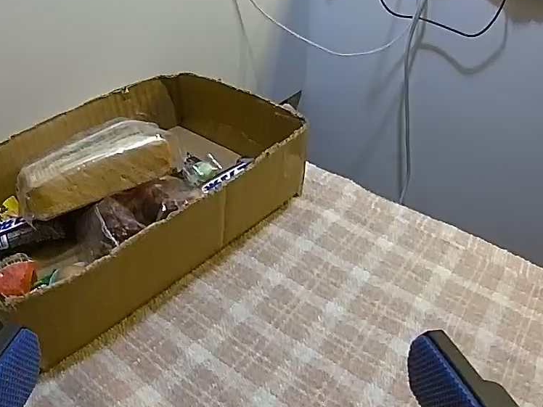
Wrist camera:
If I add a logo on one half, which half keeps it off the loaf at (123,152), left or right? Right
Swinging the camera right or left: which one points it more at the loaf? Left
